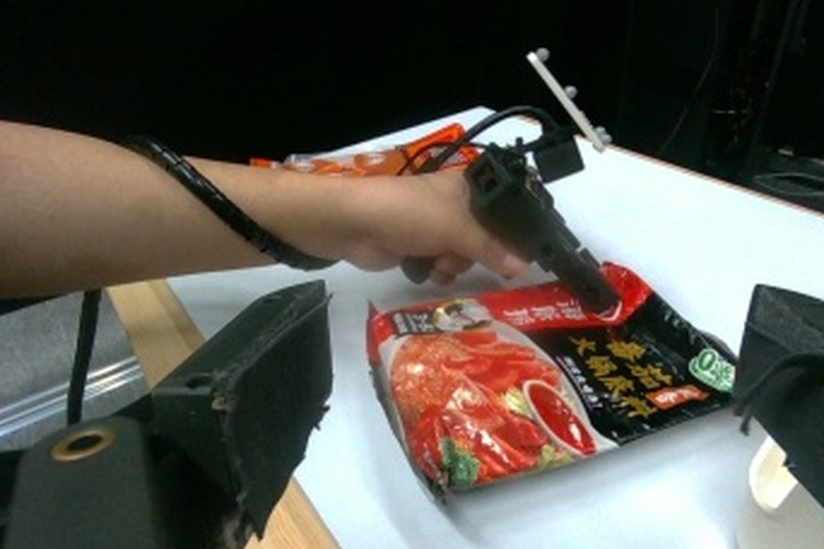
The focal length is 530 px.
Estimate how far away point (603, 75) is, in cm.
153.7
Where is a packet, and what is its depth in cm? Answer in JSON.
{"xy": [526, 384], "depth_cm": 28.5}
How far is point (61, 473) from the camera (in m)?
0.054
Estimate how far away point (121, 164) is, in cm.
29.1
